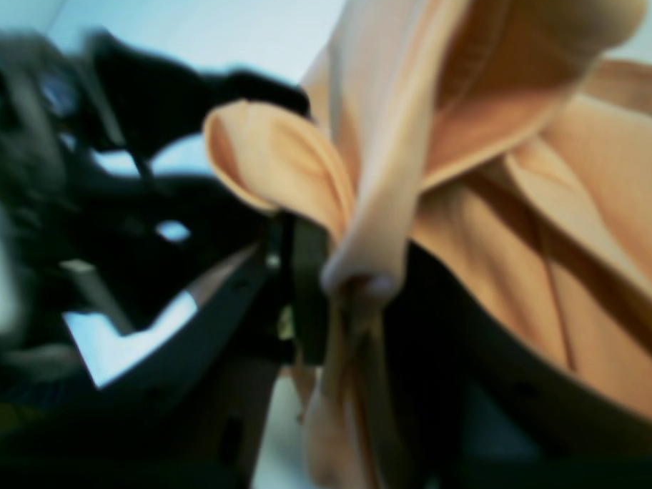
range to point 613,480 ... 4 cm
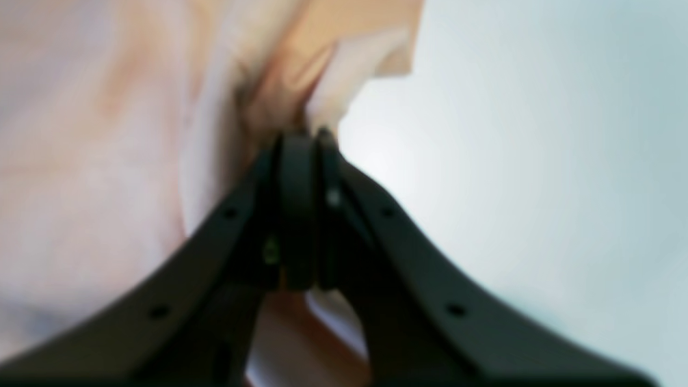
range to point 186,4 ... 13 cm
